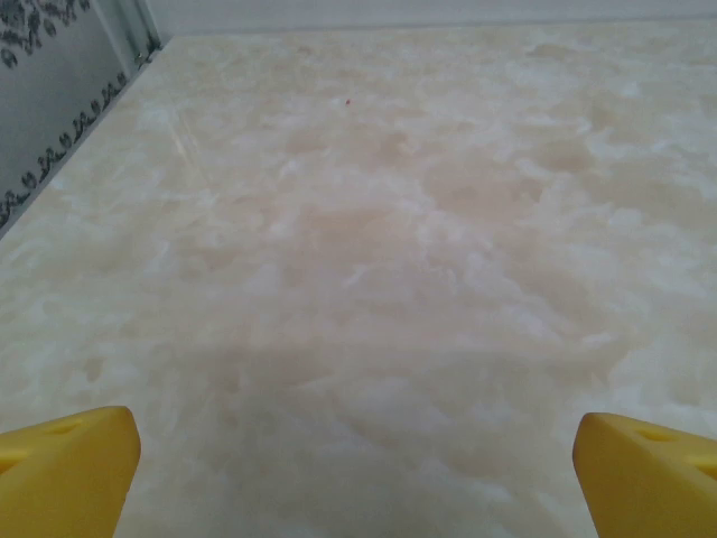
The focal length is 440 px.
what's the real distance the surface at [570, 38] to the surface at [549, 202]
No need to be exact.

Approximately 22 cm.

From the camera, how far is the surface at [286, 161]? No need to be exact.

I'd say 30 cm.

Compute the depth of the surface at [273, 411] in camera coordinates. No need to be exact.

The depth is 19 cm.

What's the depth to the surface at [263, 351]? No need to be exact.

Roughly 21 cm from the viewpoint.

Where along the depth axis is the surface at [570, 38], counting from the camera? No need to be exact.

I'd estimate 38 cm.

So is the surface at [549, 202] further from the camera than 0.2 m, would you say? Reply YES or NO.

YES

